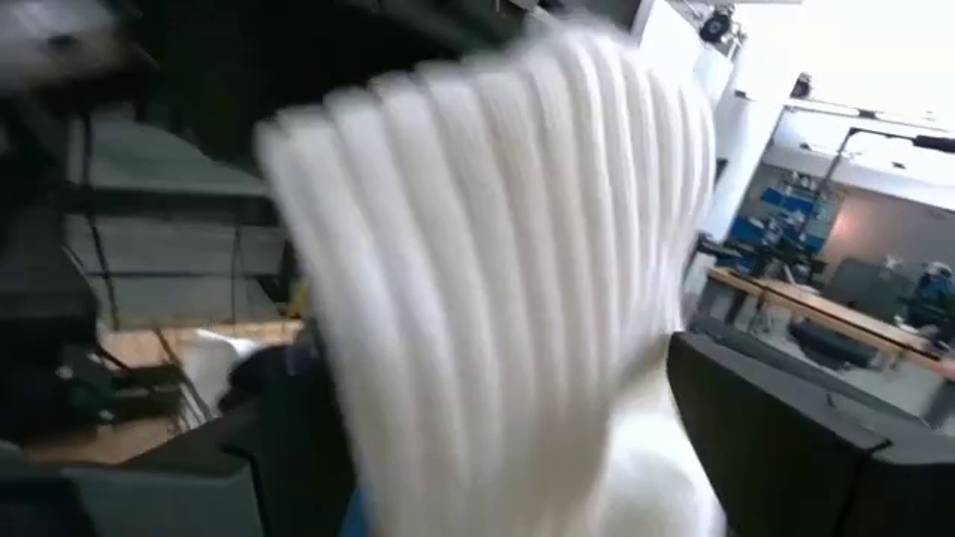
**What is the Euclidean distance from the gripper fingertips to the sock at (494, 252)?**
40 millimeters.

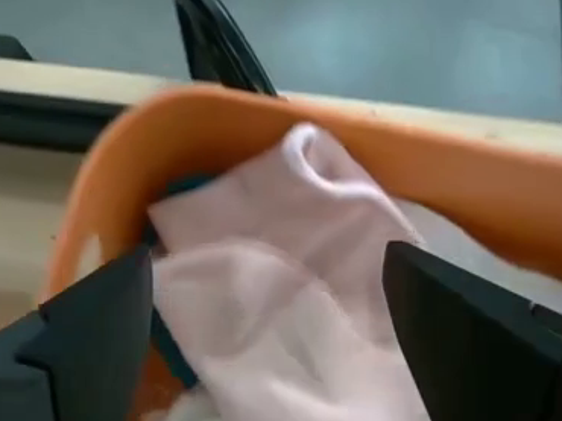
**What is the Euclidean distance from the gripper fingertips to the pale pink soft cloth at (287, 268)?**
37 millimeters.

